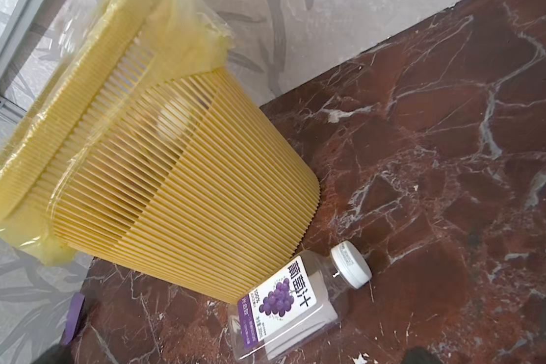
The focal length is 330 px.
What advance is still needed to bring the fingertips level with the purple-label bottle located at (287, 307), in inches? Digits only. 6.9
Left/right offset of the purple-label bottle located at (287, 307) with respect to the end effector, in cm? right: 5.8
